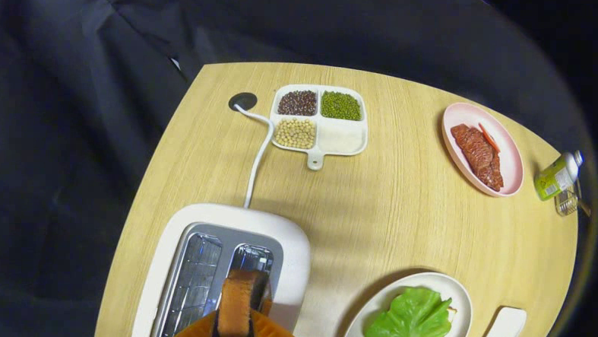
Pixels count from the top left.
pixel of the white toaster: (213,265)
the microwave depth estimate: not in the image
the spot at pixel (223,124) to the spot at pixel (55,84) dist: 52.0 cm
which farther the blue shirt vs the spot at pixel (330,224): not in view
